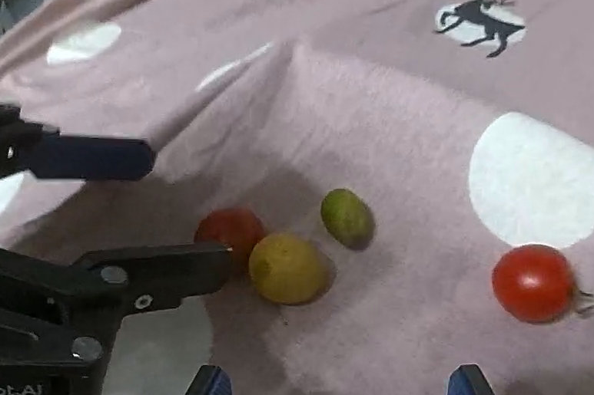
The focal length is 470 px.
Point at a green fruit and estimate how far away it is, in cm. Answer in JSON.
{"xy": [346, 217], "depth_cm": 19.5}
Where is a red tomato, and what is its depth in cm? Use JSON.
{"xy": [534, 279], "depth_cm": 16.2}
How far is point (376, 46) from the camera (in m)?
0.264
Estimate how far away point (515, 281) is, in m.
0.166
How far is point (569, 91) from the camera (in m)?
0.260
